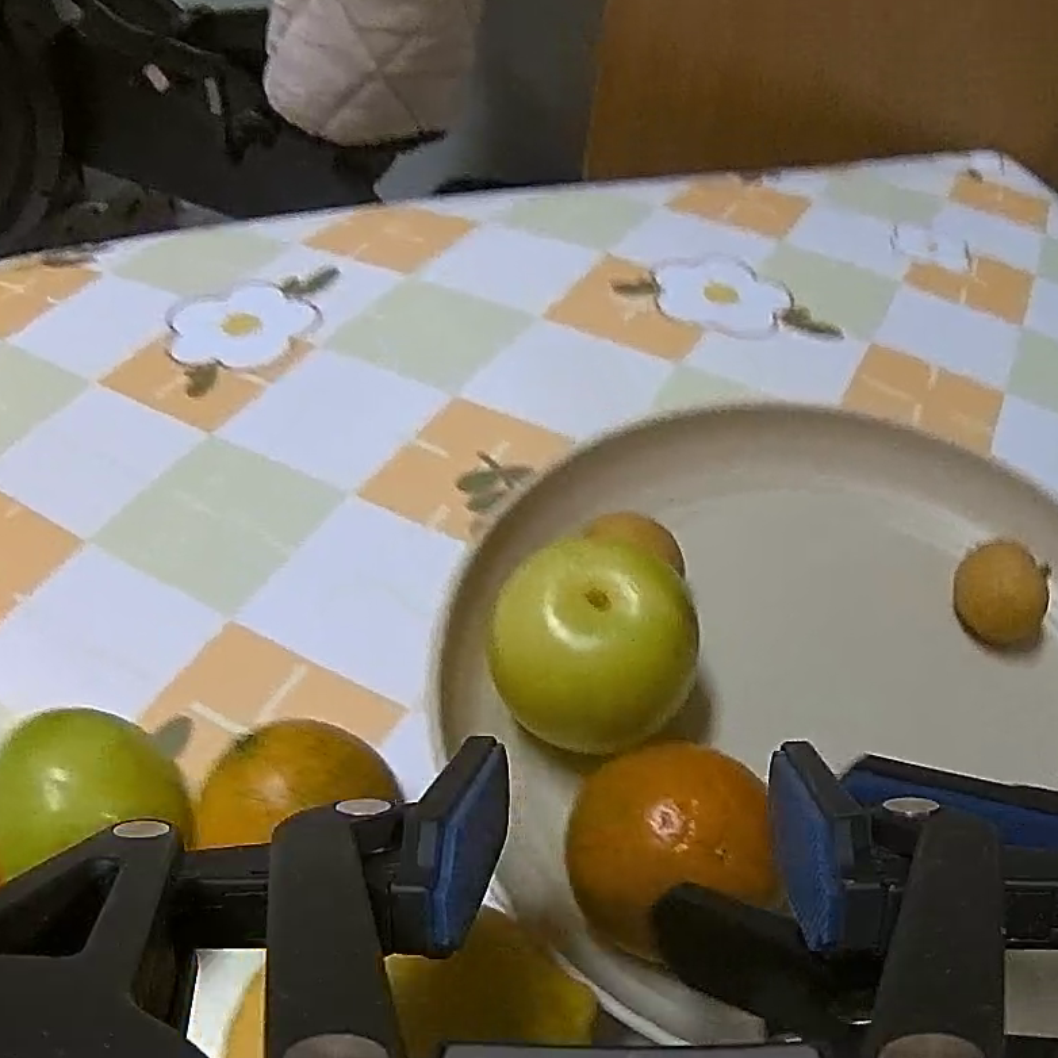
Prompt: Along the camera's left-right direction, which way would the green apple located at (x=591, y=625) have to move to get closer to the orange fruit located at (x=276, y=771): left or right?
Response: left

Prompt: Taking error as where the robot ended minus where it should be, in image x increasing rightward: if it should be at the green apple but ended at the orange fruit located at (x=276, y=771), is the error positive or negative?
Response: negative

